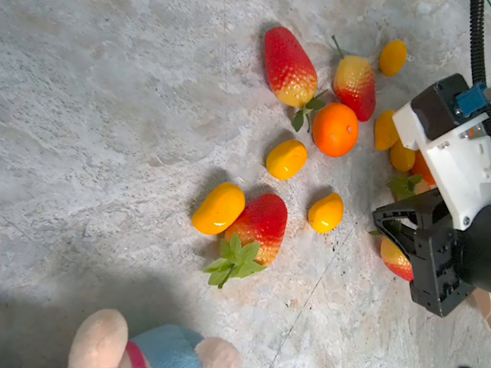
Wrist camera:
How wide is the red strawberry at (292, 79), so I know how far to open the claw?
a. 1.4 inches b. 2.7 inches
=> a. 1.4 inches
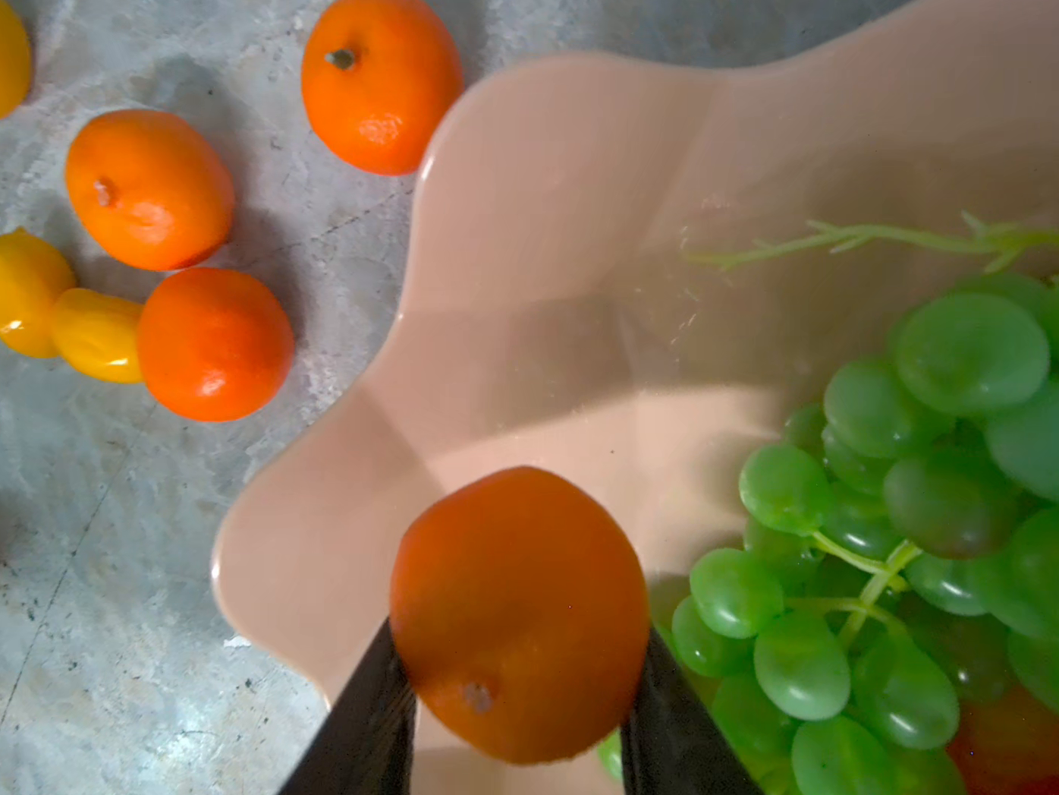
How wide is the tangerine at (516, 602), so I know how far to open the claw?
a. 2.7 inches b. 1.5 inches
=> b. 1.5 inches
